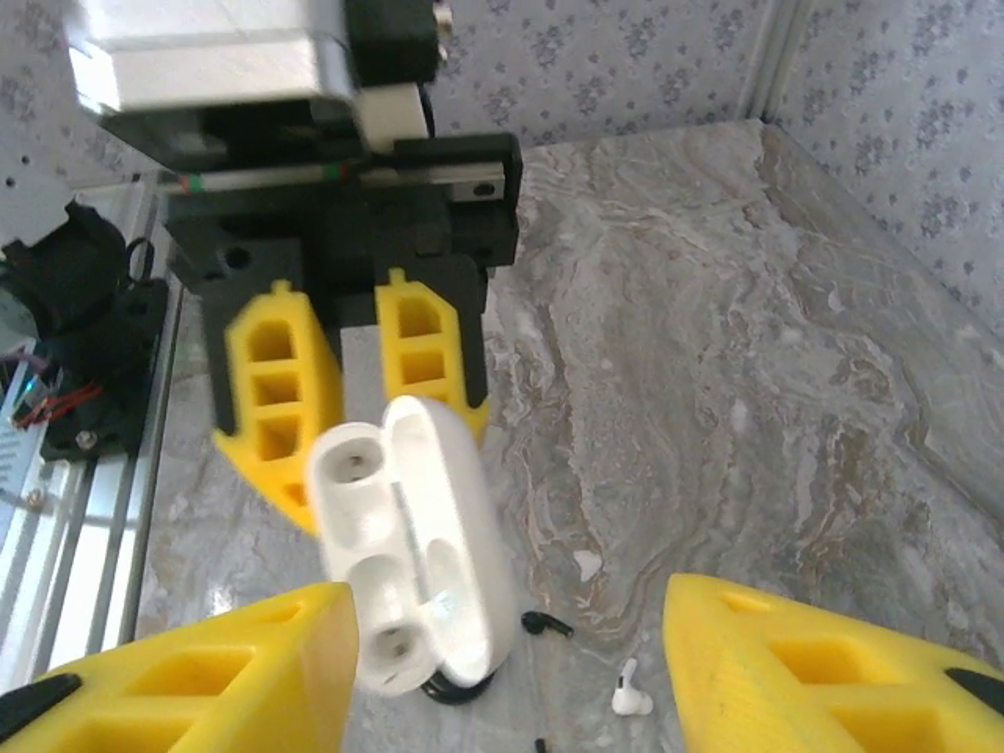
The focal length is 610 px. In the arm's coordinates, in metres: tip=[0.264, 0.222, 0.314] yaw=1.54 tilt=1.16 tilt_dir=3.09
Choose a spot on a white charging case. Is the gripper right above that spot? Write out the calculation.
White charging case: at (399, 493)
Where the gripper would land: (505, 666)
Error right in the image ~ -0.023 m
Error up in the image ~ 0.036 m
Image right, in the arm's axes = (cos(yaw), sin(yaw)) = (cos(1.54), sin(1.54)) = (0.031, 1.000)
Image up, in the arm's axes = (-sin(yaw), cos(yaw)) = (-1.000, 0.031)
Move = error right * image right + error up * image up = -0.023 * (0.031, 1.000) + 0.036 * (-1.000, 0.031) = (-0.037, -0.022) m
Target = tip + move = (0.264, 0.222) + (-0.037, -0.022) = (0.227, 0.200) m
Distance to move = sqrt((-0.037)**2 + (-0.022)**2) = 0.043 m
Lined up (within 0.02 m)? 0.043 >= 0.02, so no
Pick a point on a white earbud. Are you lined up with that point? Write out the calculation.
White earbud: at (629, 702)
Where the gripper would land: (505, 666)
Error right in the image ~ 0.078 m
Error up in the image ~ 0.053 m, ignoring height (the point only appears below the landing spot because of the viewpoint)
Image right, in the arm's axes = (cos(yaw), sin(yaw)) = (cos(1.54), sin(1.54)) = (0.031, 1.000)
Image up, in the arm's axes = (-sin(yaw), cos(yaw)) = (-1.000, 0.031)
Move = error right * image right + error up * image up = 0.078 * (0.031, 1.000) + 0.053 * (-1.000, 0.031) = (-0.051, 0.080) m
Target = tip + move = (0.264, 0.222) + (-0.051, 0.080) = (0.213, 0.302) m
Distance to move = sqrt((-0.051)**2 + 0.080**2) = 0.095 m
Lined up (within 0.02 m)? 0.095 >= 0.02, so no
